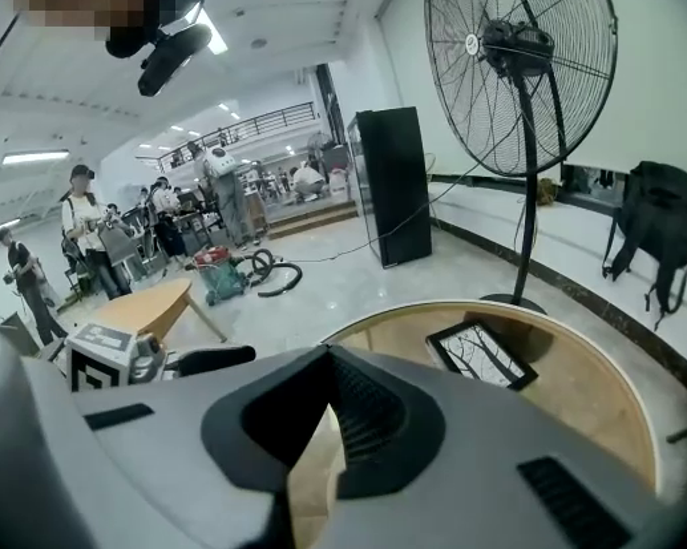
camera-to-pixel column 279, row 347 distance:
107 cm
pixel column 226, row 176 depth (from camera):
227 cm
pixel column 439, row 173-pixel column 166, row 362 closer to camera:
pixel column 166, row 362
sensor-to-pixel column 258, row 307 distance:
143 cm
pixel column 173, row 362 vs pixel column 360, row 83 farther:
pixel column 360, row 83
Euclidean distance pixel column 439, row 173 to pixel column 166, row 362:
239 cm
